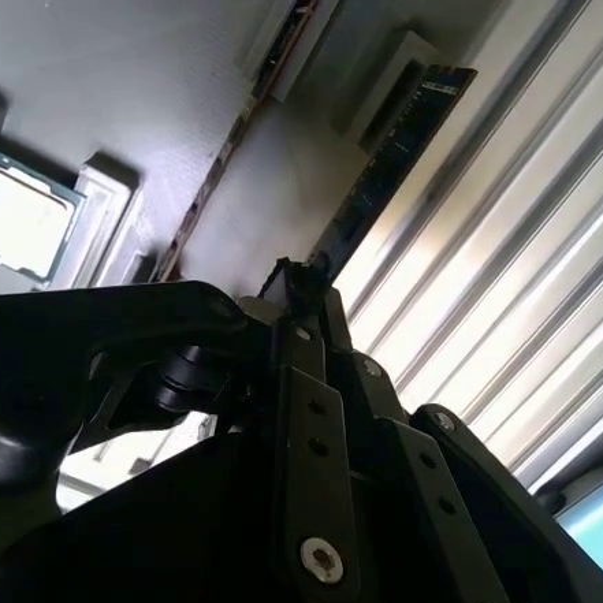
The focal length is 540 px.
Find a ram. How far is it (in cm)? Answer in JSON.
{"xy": [389, 168], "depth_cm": 14.3}
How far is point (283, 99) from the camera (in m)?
0.17
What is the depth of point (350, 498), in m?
0.07
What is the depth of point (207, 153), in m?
0.19
